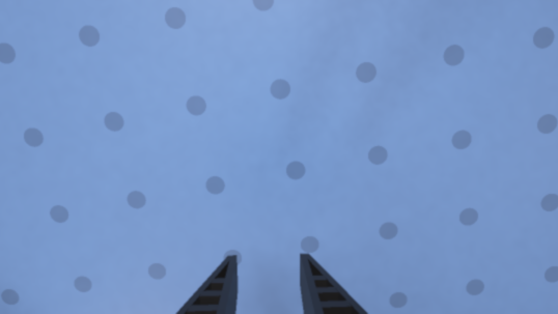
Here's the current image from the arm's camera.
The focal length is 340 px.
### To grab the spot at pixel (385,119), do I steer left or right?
Right.

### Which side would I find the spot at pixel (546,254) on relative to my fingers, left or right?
Right.

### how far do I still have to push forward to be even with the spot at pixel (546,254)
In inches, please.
0.7 in.

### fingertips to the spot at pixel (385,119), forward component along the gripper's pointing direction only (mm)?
19 mm.

